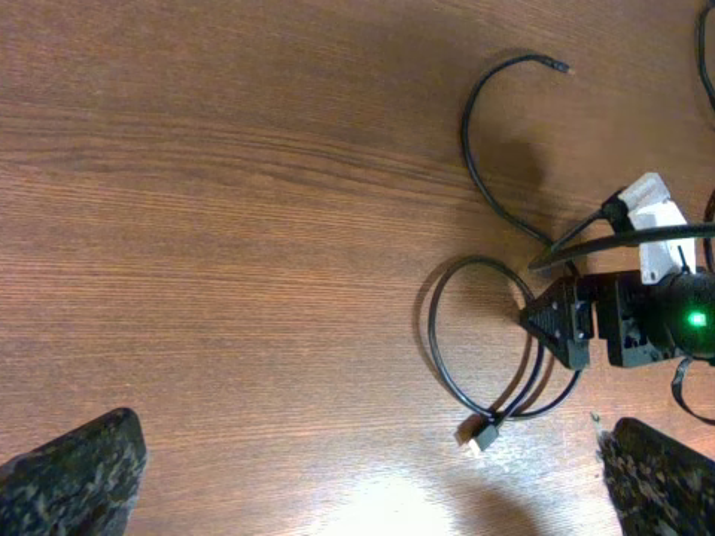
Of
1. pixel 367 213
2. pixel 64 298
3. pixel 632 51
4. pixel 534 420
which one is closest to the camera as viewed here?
pixel 64 298

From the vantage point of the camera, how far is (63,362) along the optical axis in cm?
28.5

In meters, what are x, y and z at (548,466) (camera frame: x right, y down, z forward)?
(0.169, 0.175, 0.414)

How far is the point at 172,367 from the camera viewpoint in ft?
1.006

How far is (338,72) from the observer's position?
0.365m

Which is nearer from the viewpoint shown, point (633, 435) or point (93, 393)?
point (633, 435)

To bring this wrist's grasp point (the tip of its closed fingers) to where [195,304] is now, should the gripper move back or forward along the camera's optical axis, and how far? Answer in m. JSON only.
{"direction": "forward", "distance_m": 0.219}

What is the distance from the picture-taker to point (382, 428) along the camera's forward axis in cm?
35.7

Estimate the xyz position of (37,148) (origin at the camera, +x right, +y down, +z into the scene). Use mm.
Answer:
(-184, -69, 288)

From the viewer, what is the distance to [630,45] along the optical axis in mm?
499

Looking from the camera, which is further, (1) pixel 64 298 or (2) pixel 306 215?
(2) pixel 306 215

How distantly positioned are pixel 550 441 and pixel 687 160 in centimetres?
35.9

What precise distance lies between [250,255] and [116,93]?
0.421ft

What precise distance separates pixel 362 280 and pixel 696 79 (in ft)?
1.610

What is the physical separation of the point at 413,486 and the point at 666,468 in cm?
31.8

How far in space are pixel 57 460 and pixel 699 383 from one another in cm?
60.7

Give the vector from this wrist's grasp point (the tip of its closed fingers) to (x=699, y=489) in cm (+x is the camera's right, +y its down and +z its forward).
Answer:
(4.6, -0.1, -2.7)

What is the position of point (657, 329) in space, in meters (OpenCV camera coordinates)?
(0.204, 0.042, 0.315)

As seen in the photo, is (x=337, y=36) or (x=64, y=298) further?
(x=337, y=36)

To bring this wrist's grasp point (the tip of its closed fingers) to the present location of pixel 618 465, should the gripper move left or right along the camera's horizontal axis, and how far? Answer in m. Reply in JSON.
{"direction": "right", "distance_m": 0.046}

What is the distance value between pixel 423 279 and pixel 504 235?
90 mm

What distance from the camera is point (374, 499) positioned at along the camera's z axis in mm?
351

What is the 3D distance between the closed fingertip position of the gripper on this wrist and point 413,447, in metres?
0.292

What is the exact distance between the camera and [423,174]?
15.21 inches

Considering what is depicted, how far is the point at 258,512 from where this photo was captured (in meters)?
0.320

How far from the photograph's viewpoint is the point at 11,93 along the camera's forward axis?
285 millimetres

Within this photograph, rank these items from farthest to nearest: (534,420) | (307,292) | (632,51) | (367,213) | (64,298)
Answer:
(632,51), (534,420), (367,213), (307,292), (64,298)
